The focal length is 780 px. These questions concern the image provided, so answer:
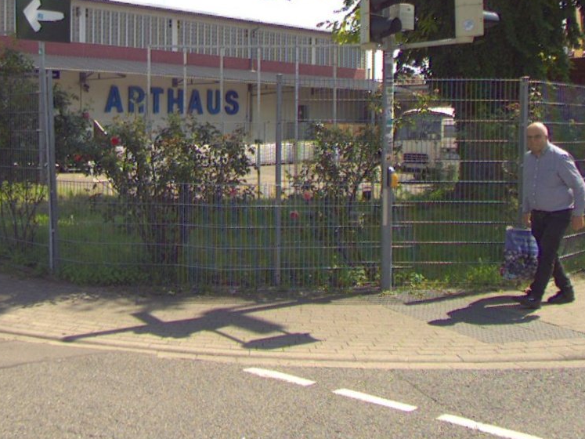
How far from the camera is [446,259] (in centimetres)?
862

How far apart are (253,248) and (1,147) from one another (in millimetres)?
3194

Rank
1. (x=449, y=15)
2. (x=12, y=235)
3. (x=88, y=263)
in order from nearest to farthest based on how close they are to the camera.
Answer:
(x=88, y=263) < (x=12, y=235) < (x=449, y=15)

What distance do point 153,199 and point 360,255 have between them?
233cm

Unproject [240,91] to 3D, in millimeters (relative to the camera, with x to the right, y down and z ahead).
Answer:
(-3132, -7418, 47328)

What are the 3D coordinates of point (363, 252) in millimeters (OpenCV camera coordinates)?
(801, 362, 9859)

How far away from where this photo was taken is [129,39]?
39999 mm

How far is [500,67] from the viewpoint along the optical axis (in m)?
14.8

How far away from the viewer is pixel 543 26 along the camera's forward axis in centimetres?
1423

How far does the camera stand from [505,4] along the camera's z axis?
1410 centimetres

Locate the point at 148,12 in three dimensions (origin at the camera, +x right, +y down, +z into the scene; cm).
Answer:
(-771, -1071, 4087)

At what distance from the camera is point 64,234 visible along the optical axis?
32.2 ft

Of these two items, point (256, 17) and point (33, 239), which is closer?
point (33, 239)

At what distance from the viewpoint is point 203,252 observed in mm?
9238

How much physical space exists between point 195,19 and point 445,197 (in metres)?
31.3

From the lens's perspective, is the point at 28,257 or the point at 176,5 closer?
the point at 28,257

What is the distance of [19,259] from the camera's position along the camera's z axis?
8.40 m

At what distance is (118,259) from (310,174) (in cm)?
226

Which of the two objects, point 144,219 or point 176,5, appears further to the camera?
point 176,5

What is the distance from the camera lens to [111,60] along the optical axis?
123ft

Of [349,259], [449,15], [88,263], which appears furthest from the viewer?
[449,15]

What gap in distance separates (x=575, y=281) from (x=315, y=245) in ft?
9.70

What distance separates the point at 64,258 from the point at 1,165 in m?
1.51
